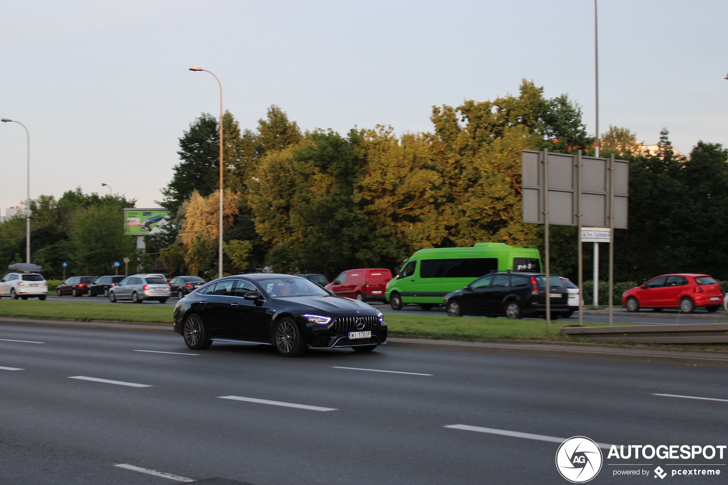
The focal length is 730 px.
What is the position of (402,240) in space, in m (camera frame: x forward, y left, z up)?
(46.78, -2.50, 0.15)

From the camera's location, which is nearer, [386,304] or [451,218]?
[386,304]

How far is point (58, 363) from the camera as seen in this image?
41.7 ft

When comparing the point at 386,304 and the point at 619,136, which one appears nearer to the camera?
the point at 386,304

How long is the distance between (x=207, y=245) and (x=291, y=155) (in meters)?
12.0

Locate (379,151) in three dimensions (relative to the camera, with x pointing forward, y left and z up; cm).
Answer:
(4766, -101, 594)

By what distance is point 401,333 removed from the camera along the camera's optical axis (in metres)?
16.2

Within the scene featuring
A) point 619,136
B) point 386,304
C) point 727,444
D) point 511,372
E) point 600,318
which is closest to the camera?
point 727,444

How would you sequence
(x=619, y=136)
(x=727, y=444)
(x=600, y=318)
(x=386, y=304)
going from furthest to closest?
(x=619, y=136) → (x=386, y=304) → (x=600, y=318) → (x=727, y=444)

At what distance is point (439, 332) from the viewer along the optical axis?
1586cm

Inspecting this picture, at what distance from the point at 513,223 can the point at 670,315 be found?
17395 millimetres

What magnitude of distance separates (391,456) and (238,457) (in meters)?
1.23

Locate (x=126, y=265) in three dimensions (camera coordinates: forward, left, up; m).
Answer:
(67.38, 22.02, -2.15)

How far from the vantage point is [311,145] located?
50.8 metres

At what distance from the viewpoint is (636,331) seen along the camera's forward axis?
43.8ft

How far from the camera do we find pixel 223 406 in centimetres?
824

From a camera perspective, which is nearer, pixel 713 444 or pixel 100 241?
pixel 713 444

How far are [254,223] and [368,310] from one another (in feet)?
174

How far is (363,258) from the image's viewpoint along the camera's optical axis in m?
46.7

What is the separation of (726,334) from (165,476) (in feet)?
35.1

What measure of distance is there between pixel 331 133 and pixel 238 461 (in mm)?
44199

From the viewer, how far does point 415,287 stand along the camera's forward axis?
101ft

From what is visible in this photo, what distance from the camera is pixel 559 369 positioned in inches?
441
